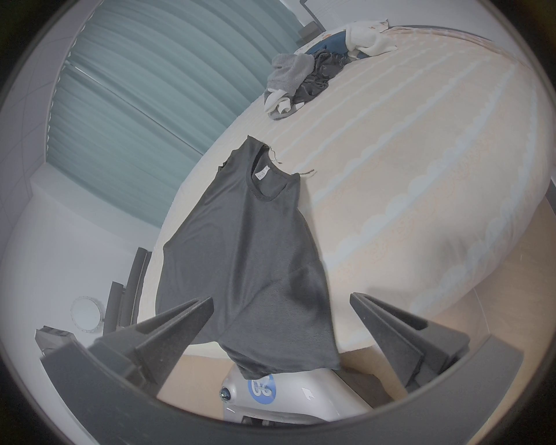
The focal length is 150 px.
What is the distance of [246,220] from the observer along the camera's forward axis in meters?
0.248

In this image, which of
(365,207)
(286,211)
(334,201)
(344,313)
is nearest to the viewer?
(344,313)

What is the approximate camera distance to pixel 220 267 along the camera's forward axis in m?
0.244

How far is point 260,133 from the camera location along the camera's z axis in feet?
1.425

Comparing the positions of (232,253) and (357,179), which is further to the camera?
(232,253)

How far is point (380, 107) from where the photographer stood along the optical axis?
0.558 ft

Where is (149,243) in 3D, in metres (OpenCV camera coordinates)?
(-2.084, 0.346, 1.970)

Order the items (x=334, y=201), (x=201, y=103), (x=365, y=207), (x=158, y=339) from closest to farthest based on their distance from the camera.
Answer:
(x=158, y=339)
(x=365, y=207)
(x=334, y=201)
(x=201, y=103)

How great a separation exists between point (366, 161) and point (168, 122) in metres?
1.877

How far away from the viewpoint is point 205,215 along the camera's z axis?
400mm

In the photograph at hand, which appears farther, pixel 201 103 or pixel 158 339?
pixel 201 103

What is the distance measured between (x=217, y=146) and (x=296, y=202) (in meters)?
1.007

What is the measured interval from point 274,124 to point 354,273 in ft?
1.450

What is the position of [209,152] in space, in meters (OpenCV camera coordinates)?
(-0.550, -0.565, 1.078)

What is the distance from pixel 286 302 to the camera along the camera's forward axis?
0.135m

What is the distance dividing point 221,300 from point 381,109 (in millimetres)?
385

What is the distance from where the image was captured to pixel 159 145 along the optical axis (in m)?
1.304

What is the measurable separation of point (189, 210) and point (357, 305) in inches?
26.45

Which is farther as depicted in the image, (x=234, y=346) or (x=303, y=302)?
(x=234, y=346)

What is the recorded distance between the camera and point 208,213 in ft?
1.282

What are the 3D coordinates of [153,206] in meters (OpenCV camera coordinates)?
(-1.887, -0.245, 1.881)

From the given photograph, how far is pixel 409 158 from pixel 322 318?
0.594 ft

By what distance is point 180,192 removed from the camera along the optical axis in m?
1.168
